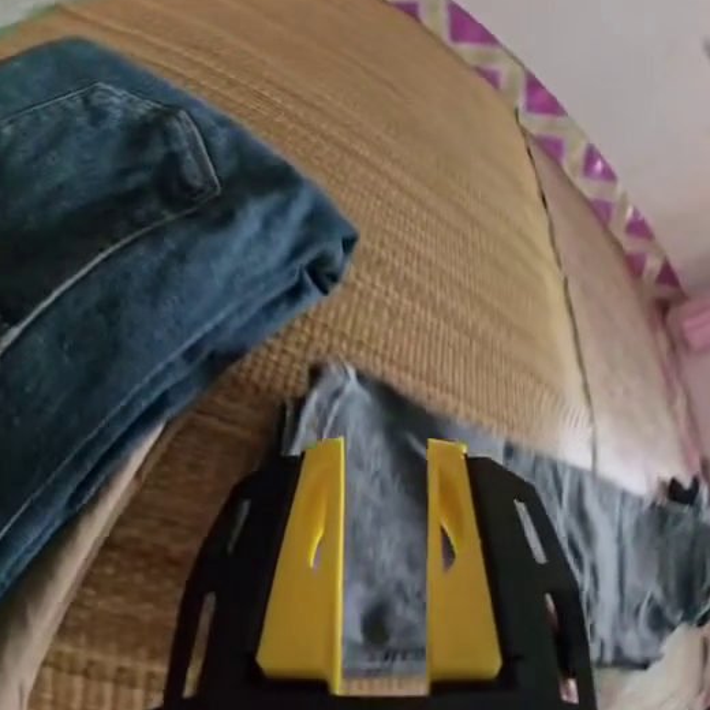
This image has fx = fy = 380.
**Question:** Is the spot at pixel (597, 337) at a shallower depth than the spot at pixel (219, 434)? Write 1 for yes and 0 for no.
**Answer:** 0

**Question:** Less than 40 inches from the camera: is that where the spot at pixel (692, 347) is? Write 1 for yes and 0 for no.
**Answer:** 0

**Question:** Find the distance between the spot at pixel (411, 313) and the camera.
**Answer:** roughly 18.0 inches

